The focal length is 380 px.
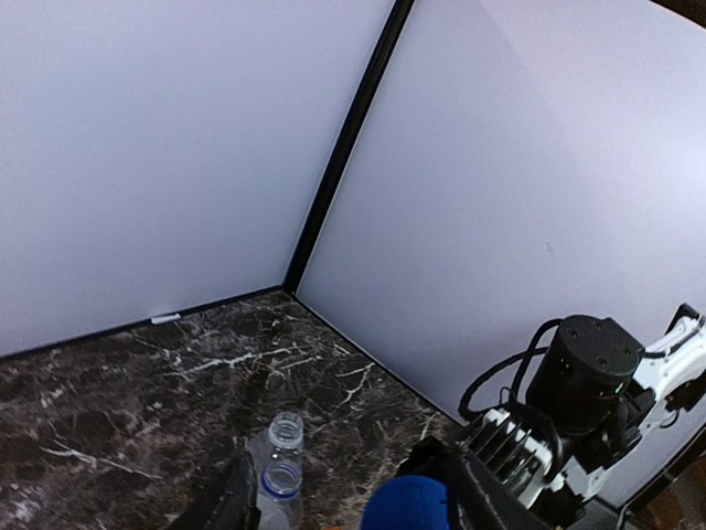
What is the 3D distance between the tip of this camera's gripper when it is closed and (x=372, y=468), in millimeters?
531

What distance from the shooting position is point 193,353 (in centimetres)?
62.2

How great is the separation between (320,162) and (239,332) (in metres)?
0.418

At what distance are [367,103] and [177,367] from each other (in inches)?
26.63

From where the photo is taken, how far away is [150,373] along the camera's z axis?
54.3 centimetres

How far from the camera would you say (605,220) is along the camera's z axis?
1.875ft

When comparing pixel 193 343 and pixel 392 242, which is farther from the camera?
pixel 392 242

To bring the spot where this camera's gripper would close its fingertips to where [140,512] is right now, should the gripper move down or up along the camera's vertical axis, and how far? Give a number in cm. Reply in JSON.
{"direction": "down", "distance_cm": 24.1}

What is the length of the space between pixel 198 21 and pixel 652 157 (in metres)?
0.778

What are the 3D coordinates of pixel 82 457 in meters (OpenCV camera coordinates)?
(-0.337, 0.246, 0.364)

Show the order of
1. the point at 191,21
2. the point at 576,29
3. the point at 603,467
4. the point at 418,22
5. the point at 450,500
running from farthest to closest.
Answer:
the point at 418,22 > the point at 576,29 > the point at 191,21 > the point at 603,467 > the point at 450,500

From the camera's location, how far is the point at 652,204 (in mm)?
513

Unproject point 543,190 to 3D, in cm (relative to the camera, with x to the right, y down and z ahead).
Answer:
(37.2, -14.2, 63.3)

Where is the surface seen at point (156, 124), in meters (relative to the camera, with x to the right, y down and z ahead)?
(-0.280, -0.212, 0.491)

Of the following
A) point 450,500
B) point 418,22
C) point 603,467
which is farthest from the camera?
point 418,22

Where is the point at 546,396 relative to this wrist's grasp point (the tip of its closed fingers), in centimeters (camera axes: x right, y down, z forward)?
(11.9, 2.4, 10.4)

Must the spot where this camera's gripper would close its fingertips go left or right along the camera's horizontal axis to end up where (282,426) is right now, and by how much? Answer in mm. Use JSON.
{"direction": "left", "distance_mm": 58}

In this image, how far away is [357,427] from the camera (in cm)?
62.0

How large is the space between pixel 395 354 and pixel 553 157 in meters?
0.555

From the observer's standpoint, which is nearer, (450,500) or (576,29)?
(450,500)

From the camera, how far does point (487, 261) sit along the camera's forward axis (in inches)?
28.34

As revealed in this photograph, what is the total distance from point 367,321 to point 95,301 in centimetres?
60.3

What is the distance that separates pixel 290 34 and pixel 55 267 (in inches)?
21.63

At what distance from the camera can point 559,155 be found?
60.3 cm

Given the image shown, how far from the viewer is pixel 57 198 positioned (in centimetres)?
41.9

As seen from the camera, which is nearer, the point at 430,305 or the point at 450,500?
the point at 450,500

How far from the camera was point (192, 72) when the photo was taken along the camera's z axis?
0.489 meters
